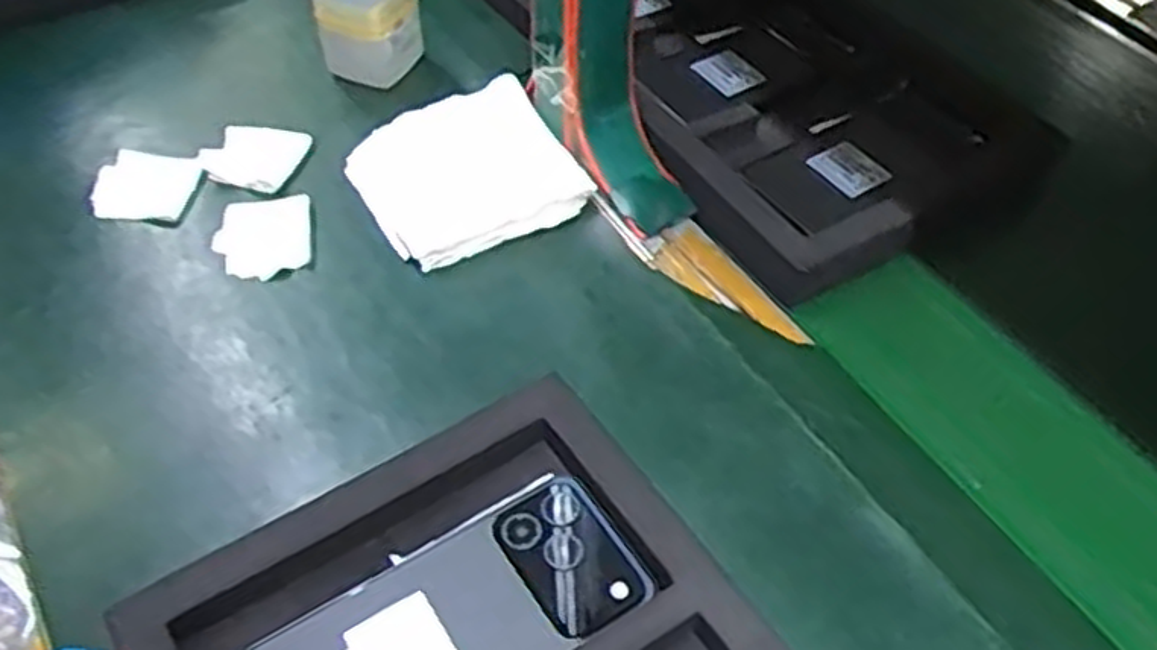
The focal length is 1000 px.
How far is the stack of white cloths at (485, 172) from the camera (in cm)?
60.2
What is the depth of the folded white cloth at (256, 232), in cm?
57.3
